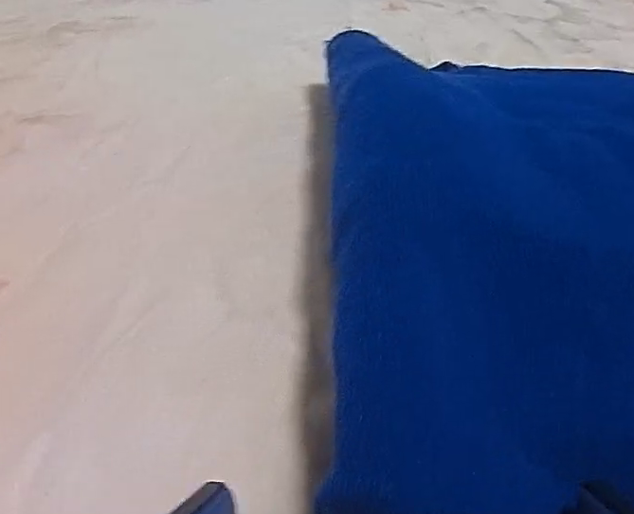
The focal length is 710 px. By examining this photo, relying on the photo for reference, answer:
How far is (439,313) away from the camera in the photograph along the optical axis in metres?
0.171

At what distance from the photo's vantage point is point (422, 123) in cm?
23.6

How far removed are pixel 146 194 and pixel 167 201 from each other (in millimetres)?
12

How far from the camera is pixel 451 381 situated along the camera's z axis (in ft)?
0.517

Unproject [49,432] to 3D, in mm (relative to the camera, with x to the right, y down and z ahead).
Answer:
(-76, 47, 185)

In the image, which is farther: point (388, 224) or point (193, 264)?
point (193, 264)

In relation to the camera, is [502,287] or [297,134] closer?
[502,287]

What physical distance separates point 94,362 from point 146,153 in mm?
136

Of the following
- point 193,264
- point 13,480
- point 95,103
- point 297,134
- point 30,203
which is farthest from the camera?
point 95,103

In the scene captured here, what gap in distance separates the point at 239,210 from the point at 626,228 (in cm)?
14.6

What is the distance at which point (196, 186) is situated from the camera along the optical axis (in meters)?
0.293

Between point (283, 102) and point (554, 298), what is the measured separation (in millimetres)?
223

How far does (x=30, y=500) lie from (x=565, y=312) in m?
0.147

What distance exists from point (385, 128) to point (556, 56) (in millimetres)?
267

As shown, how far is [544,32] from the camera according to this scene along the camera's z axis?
1.606ft

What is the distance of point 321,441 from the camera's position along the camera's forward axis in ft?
0.600

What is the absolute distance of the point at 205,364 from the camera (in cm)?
20.8

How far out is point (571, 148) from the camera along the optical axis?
0.240 m

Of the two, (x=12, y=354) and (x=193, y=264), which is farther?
(x=193, y=264)

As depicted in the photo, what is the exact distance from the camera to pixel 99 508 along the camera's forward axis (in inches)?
6.49

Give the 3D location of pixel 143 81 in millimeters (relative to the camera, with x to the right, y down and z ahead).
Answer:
(-100, -101, 393)

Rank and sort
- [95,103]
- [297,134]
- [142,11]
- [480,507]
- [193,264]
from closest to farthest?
[480,507], [193,264], [297,134], [95,103], [142,11]

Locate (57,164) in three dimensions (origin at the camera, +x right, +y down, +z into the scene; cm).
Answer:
(-12.0, -4.4, 31.3)
